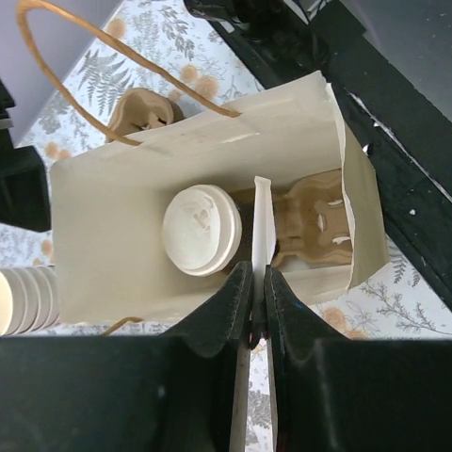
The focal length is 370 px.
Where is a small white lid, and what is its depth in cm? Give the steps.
Location: (201, 220)
Edges: (201, 185), (201, 275)
Size in the image = 275 - 185 = 90 px
Actual size ~ 8.7 cm
Distance = focal length * actual size / size in the image = 370 * 8.7 / 90 = 35.8 cm
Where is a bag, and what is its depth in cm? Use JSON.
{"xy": [287, 134], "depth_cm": 27.1}
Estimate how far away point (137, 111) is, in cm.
52.0
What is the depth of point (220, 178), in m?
0.369
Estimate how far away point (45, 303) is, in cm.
44.8
